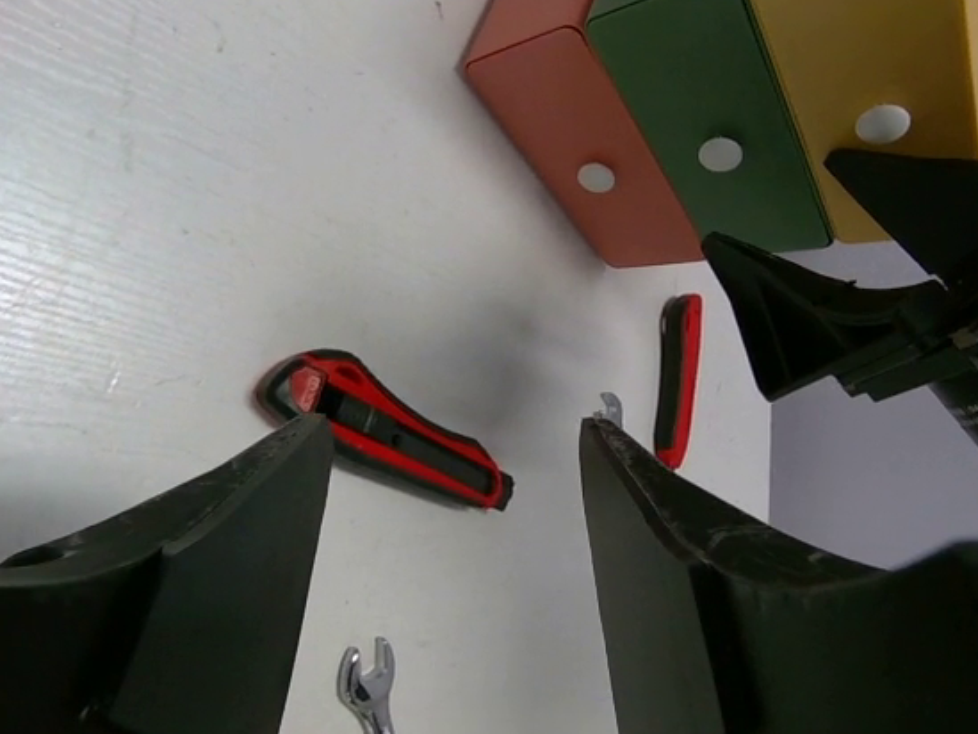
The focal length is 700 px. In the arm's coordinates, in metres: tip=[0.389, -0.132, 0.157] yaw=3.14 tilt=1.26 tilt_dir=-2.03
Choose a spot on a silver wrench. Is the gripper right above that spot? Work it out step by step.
Silver wrench: pixel (362, 693)
Going straight down, the gripper lands at: (129, 438)
Error right in the image ≈ 0.109 m
Error up in the image ≈ -0.109 m
Image right, in the arm's axes = (cos(yaw), sin(yaw)) = (cos(3.14), sin(3.14)) = (-1.000, 0.002)
Image up, in the arm's axes = (-sin(yaw), cos(yaw)) = (-0.002, -1.000)
Move = error right × image right + error up × image up = 0.109 × (-1.000, 0.002) + (-0.109) × (-0.002, -1.000) = (-0.109, 0.109) m
Target = tip + move = (0.389, -0.132) + (-0.109, 0.109) = (0.280, -0.023) m
Length of the move = √((-0.109)² + 0.109²) = 0.154 m
Lined up (within 0.02 m)? 0.154 ≥ 0.02, so no
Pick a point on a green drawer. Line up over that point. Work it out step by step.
Green drawer: pixel (672, 31)
Going straight down, the gripper lands at: (129, 438)
Error right in the image ≈ 0.160 m
Error up in the image ≈ 0.179 m
Image right, in the arm's axes = (cos(yaw), sin(yaw)) = (cos(3.14), sin(3.14)) = (-1.000, 0.002)
Image up, in the arm's axes = (-sin(yaw), cos(yaw)) = (-0.002, -1.000)
Move = error right × image right + error up × image up = 0.160 × (-1.000, 0.002) + 0.179 × (-0.002, -1.000) = (-0.160, -0.179) m
Target = tip + move = (0.389, -0.132) + (-0.160, -0.179) = (0.229, -0.311) m
Length of the move = √((-0.160)² + (-0.179)²) = 0.240 m
Lined up to begin with (within 0.02 m)? 0.240 ≥ 0.02, so no
